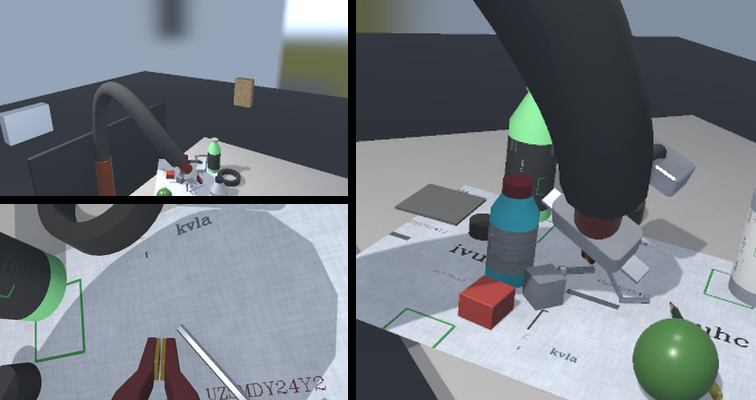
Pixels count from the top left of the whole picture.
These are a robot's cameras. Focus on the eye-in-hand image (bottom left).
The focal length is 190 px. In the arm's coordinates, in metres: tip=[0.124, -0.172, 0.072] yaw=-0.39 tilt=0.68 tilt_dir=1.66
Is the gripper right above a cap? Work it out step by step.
Cap: at (19, 381)
Where the gripper would land if lowered vertically: (165, 346)
Offset right in the picture ~ -0.105 m
Offset up in the picture ~ -0.029 m
Picture right, in the arm's axes = (cos(yaw), sin(yaw)) = (cos(-0.39), sin(-0.39)) = (0.925, -0.380)
Picture up, in the arm's axes = (-sin(yaw), cos(yaw)) = (0.380, 0.925)
Move = offset right * picture right + offset up * picture up = -0.105 * (0.925, -0.380) + (-0.029) * (0.380, 0.925) = (-0.108, 0.013) m
New position = tip + move = (0.124, -0.172) + (-0.108, 0.013) = (0.016, -0.159) m
Length of the move = sqrt((-0.108)**2 + 0.013**2) = 0.109 m
Lined up (within 0.02 m)? 0.109 >= 0.02, so no
